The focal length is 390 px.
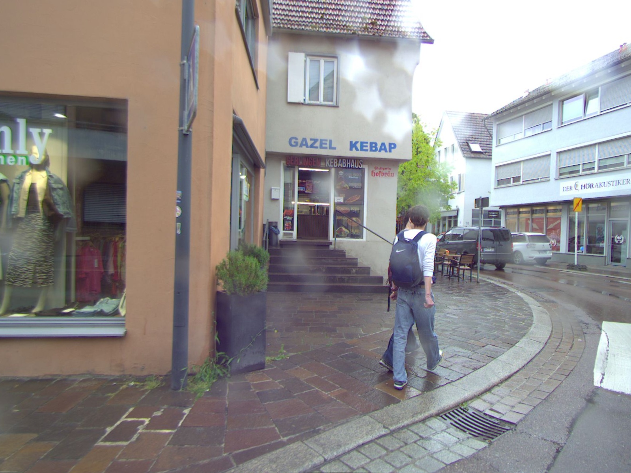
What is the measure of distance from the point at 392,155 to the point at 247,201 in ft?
14.9

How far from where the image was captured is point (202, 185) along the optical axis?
13.0 ft

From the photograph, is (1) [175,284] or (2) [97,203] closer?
(1) [175,284]

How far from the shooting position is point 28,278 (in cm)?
464

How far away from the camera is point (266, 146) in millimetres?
10750

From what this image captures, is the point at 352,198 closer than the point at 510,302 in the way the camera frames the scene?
No

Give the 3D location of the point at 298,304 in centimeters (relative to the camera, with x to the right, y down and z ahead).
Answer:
(-41, 158, 950)

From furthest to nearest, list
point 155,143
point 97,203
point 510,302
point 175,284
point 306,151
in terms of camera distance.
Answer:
point 306,151, point 97,203, point 510,302, point 155,143, point 175,284

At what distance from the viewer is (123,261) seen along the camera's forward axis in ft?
13.0

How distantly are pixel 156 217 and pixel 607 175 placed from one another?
2066cm

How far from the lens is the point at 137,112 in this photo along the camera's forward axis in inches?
154

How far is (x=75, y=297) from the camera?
5254 mm

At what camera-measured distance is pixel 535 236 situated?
19.2 metres

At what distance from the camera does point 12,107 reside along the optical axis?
464cm

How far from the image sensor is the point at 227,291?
3980 mm

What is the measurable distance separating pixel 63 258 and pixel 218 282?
2.17 metres

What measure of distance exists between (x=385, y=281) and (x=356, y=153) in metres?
7.58

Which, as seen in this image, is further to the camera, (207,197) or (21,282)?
(21,282)

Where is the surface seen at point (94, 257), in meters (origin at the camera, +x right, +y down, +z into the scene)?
(-3.03, 0.28, 5.56)

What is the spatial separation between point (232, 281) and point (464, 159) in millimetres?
29349

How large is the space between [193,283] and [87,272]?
7.24 ft

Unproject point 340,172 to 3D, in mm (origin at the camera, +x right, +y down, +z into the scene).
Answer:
(756, -1791, 11303)

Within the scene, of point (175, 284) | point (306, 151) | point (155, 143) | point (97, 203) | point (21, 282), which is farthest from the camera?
point (306, 151)
